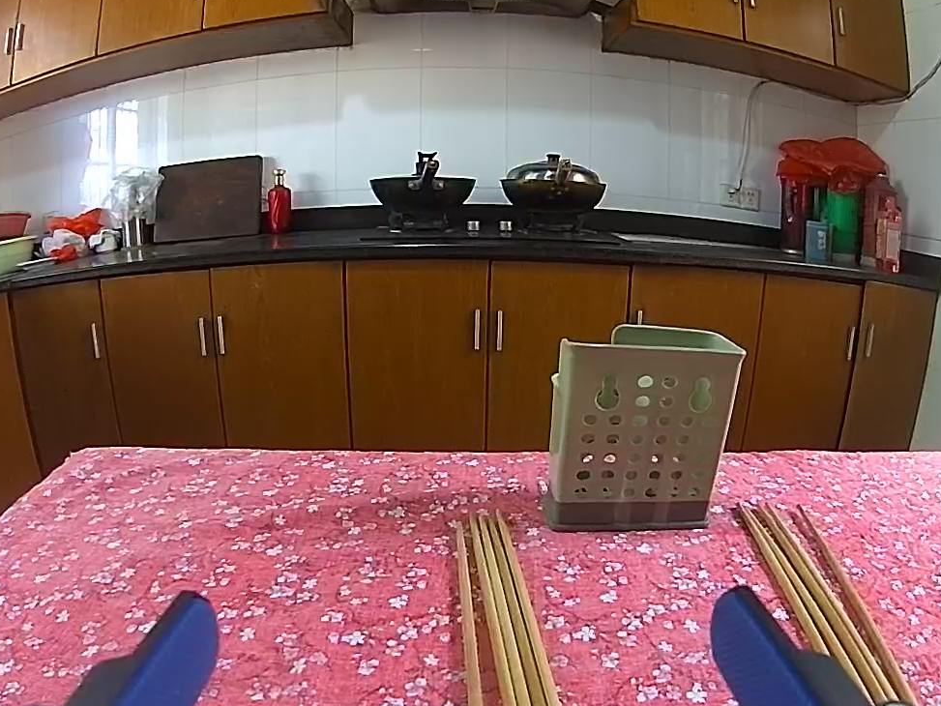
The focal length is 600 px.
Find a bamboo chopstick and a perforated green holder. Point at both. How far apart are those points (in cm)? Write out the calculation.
Bamboo chopstick: pixel (463, 575), depth ≈ 37.1 cm
Perforated green holder: pixel (641, 405), depth ≈ 39.9 cm
Gap across the image ≈ 16.4 cm
Depth gap = 39.9 - 37.1 = 2.8 cm
Distance = √(gap across the image² + depth gap²) = √(16.4² + 2.8²) = 16.6 cm
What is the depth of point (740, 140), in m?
1.883
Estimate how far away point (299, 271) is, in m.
1.478
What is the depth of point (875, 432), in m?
1.702
